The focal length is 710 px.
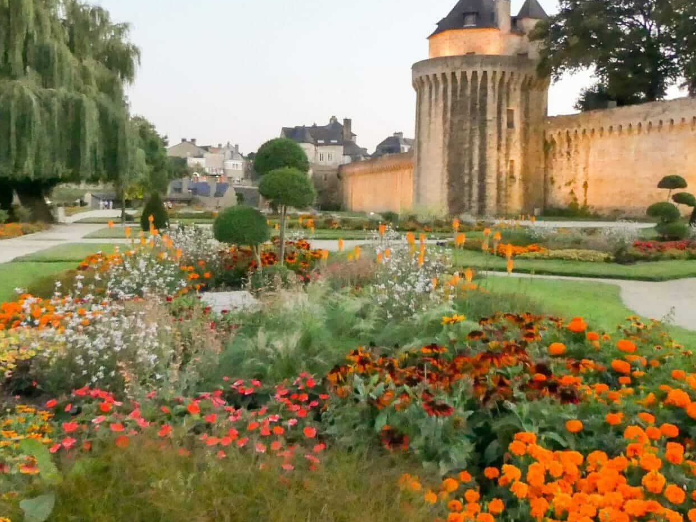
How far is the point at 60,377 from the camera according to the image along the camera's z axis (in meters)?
4.45

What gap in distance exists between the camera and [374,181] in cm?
4357

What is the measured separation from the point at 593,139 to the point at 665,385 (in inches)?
1167

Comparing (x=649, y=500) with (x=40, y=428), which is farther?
(x=40, y=428)

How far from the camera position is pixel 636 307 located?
8.32 m

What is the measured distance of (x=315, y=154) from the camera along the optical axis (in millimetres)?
73584

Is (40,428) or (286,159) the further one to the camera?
(286,159)

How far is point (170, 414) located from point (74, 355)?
121 centimetres

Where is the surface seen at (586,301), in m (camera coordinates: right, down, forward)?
(2.76, 0.46, 8.33)

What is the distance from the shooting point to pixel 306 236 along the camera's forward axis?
16.8 m

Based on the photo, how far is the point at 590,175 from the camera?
31.2 m

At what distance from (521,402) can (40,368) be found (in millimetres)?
3131

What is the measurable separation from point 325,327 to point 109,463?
255 cm

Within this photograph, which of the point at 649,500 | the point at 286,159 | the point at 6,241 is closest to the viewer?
the point at 649,500

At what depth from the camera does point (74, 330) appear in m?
5.19

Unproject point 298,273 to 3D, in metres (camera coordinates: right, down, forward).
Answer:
(-0.63, 0.15, 8.97)

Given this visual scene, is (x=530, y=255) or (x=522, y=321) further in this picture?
(x=530, y=255)

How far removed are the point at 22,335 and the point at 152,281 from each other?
6.71 feet

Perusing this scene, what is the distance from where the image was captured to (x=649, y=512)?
2401 mm

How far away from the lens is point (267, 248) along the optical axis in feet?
33.2

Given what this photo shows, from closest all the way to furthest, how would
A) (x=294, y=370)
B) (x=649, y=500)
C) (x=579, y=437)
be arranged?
(x=649, y=500) < (x=579, y=437) < (x=294, y=370)

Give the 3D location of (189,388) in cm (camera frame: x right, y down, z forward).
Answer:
(-93, 75, 417)

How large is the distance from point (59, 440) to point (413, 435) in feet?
5.52
